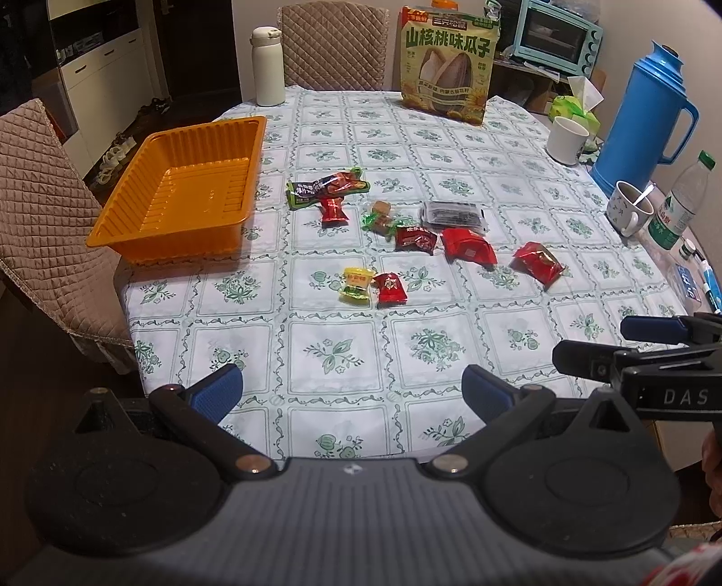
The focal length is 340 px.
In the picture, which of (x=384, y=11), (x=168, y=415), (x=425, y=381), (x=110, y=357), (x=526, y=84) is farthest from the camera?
(x=526, y=84)

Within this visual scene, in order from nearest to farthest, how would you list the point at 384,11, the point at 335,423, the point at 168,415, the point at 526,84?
1. the point at 168,415
2. the point at 335,423
3. the point at 384,11
4. the point at 526,84

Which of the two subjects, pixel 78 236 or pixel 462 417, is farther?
pixel 78 236

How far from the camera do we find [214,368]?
29.4 centimetres

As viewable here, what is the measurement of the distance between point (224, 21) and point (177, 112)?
3.028 feet

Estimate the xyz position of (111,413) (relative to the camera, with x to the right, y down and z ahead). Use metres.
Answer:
(-0.062, 0.033, 0.066)

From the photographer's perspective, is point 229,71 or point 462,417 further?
point 229,71

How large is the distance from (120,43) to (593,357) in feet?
10.277

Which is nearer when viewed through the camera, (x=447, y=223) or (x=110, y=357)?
(x=447, y=223)

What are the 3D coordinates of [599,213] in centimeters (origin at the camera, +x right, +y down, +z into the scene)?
(44.3, -12.9, 47.6)

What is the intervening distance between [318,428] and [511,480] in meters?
0.238

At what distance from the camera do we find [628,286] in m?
0.374

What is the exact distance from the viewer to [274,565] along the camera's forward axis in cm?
3.5

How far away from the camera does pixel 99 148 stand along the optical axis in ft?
5.703

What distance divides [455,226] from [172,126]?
2.696 metres

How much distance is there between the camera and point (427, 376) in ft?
0.979

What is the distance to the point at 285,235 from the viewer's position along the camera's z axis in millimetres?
404

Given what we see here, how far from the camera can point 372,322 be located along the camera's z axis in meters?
0.333

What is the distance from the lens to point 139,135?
6.978 ft

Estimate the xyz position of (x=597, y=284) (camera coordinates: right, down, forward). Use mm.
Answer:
(338, -2, 375)

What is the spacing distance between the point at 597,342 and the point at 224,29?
323.1 centimetres

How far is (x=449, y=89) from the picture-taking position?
1.959ft

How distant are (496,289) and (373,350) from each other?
0.538 ft
